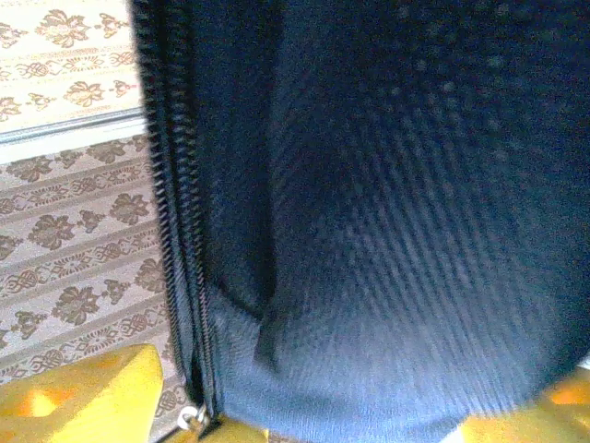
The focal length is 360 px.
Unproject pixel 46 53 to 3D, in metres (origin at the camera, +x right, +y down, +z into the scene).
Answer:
(-0.386, -0.258, 0.547)

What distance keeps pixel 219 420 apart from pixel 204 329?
0.071 m

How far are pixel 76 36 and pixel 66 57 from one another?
0.146 feet

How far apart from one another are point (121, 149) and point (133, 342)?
38.4 cm

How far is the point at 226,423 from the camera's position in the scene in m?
0.126

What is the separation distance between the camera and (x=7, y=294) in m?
0.585

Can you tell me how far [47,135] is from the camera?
666 mm

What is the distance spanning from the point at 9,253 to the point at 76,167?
19.1cm

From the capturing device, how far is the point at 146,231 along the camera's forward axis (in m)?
0.691

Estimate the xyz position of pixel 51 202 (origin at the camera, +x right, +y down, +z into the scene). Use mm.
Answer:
(-454, -34, 656)

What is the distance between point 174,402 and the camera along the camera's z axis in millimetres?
603

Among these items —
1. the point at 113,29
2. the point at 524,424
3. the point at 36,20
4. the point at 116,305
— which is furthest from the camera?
the point at 116,305

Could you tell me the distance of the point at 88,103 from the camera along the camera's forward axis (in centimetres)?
67.5

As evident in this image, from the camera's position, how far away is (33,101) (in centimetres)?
61.6

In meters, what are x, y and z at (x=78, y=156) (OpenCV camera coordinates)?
(-0.430, -0.127, 0.701)

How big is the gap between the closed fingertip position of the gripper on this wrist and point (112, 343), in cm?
62.7

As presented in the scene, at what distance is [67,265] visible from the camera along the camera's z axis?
2.058 feet

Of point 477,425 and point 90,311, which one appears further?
point 90,311

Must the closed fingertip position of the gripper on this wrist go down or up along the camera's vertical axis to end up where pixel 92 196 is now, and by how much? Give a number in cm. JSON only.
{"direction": "up", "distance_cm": 8.4}

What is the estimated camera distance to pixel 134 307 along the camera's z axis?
2.089ft

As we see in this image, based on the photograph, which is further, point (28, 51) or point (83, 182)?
point (83, 182)

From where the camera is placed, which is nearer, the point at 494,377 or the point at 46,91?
the point at 494,377

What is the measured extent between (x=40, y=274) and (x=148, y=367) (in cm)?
66.7

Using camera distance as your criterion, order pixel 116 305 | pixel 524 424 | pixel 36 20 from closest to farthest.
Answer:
1. pixel 524 424
2. pixel 36 20
3. pixel 116 305

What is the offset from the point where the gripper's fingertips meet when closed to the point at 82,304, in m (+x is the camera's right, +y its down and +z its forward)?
(-0.371, 0.107, 0.520)

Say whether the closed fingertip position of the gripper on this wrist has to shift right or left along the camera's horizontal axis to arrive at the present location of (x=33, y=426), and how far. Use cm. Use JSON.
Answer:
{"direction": "left", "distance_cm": 4.4}

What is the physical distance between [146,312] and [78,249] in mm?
166
